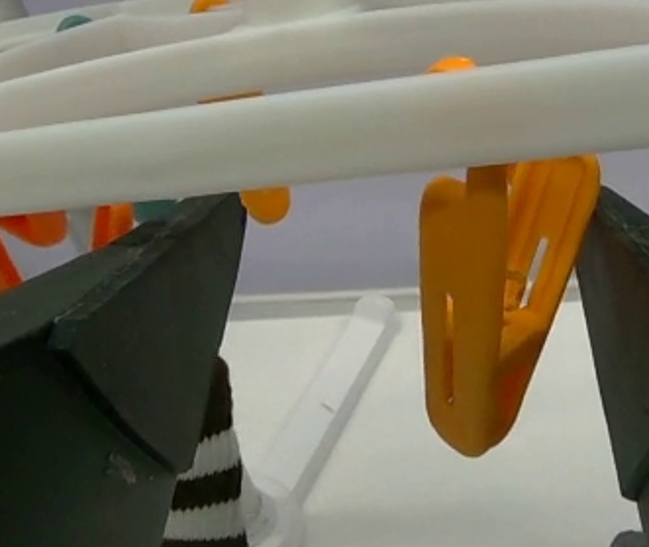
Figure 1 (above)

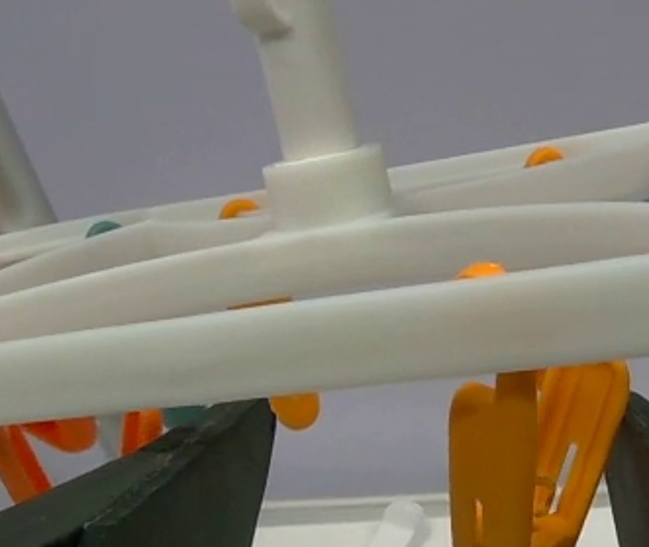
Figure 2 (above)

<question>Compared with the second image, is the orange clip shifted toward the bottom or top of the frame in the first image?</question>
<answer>Top.</answer>
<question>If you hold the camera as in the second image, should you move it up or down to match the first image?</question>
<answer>Down.</answer>
